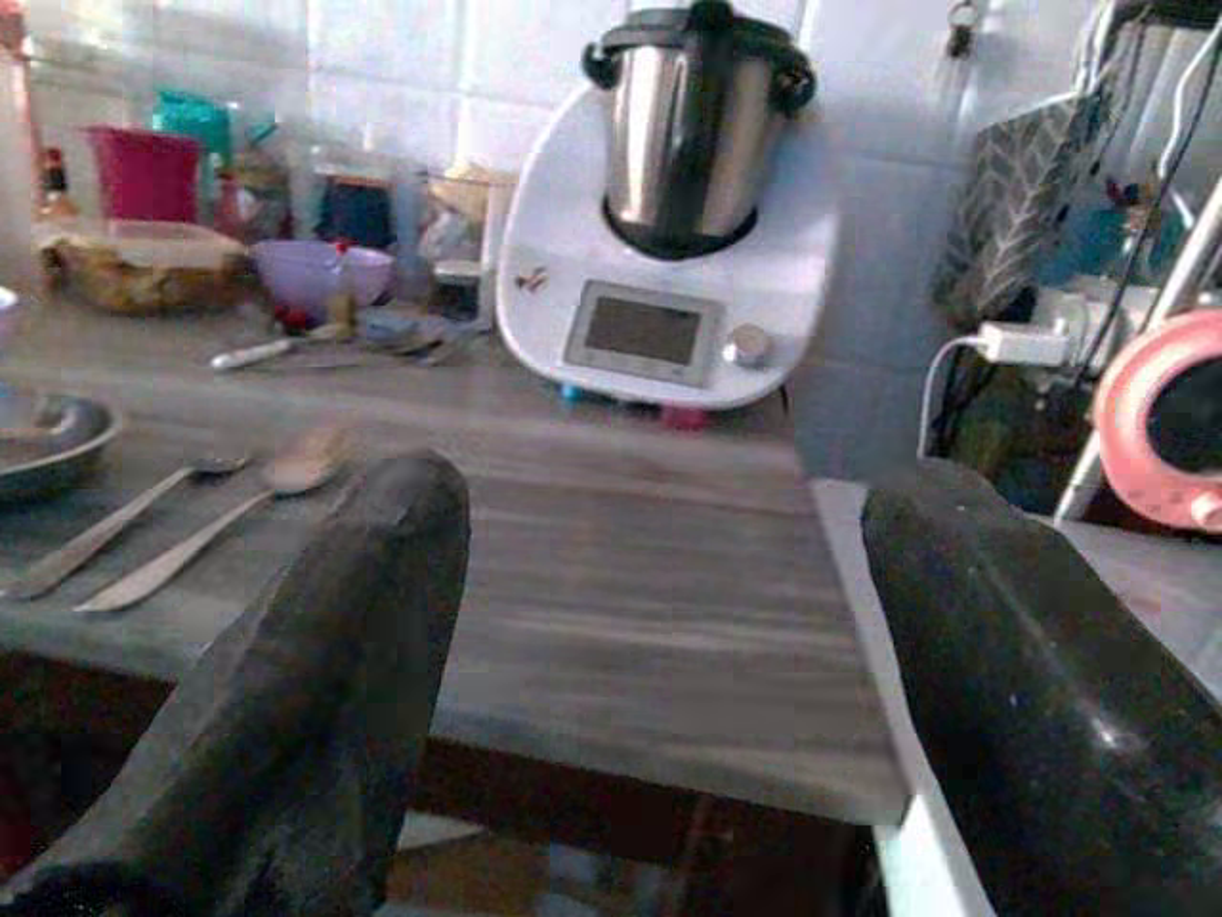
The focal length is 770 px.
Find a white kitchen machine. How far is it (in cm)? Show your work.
Position in the image: (669, 247)
Edge pixels: (525, 167), (834, 238)
Size in pixels = sqrt((834 - 525)^2 + (238 - 167)^2) = 317 px
Actual size: about 28.8 cm
Distance = focal length * actual size / size in pixels = 770 * 28.8 / 317 = 70.0 cm
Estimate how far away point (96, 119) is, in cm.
92.5
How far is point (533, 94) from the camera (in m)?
0.867
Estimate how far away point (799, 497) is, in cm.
51.6
